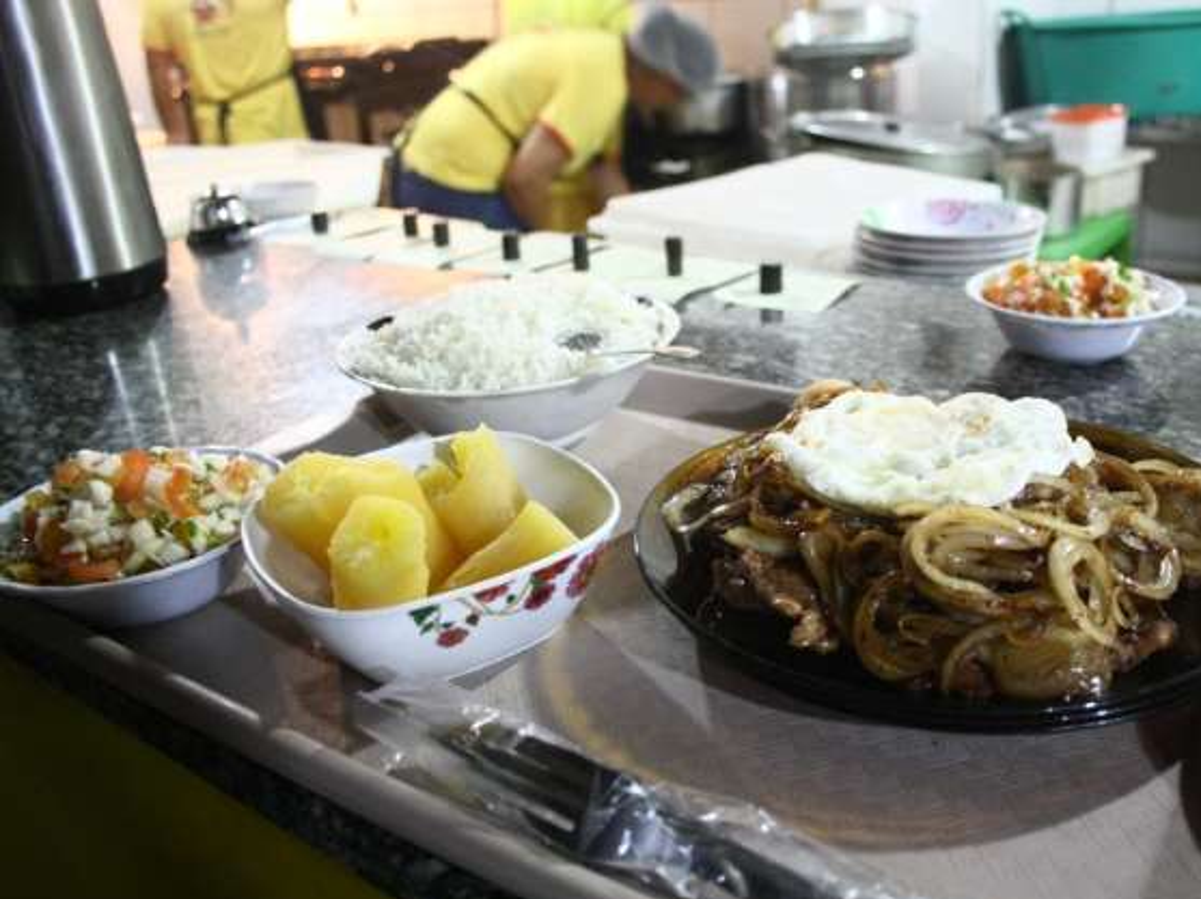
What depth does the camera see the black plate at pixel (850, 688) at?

52.8 cm

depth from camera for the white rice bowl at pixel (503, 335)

76.4 cm

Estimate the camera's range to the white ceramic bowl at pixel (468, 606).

55.5 cm

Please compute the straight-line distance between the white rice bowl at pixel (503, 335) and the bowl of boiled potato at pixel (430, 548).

20.3 cm

